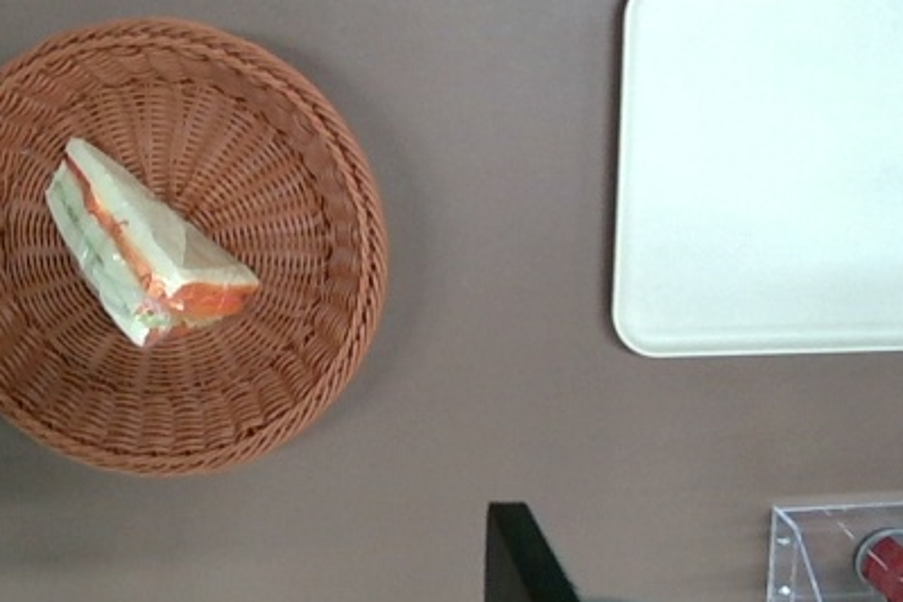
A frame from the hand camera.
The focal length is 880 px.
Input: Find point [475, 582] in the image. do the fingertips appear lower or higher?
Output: The fingertips are higher in the image.
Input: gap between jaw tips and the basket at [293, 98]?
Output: Looks like 39.1 cm.
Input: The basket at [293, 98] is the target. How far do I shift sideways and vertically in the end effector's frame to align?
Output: Move 1.8 cm left and 6.5 cm up.
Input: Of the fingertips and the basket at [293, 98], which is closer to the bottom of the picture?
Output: The fingertips are closer to the bottom edge than the basket at [293, 98].
